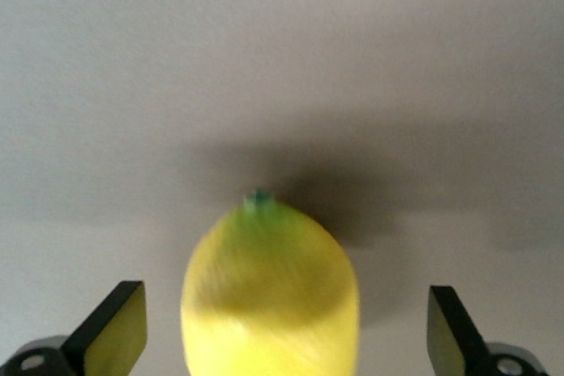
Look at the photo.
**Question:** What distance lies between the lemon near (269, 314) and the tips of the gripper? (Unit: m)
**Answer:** About 0.027 m.

